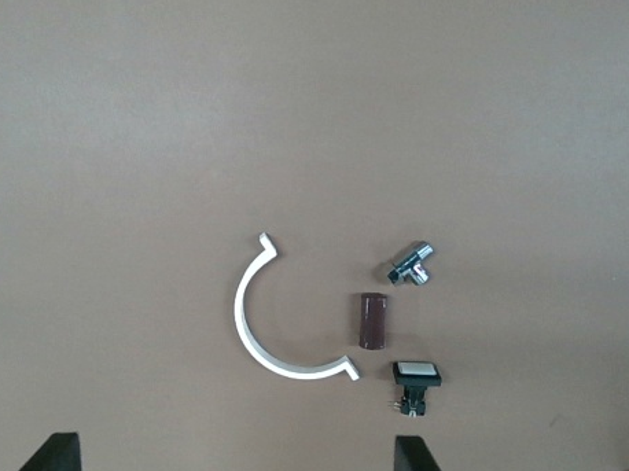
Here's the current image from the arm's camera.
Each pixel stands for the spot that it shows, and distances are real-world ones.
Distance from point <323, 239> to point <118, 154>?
~26 cm

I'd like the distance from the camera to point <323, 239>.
~62 cm

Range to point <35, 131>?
~60 cm

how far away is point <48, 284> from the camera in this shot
~62 cm

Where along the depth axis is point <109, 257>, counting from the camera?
~62 cm

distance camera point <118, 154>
~61 cm

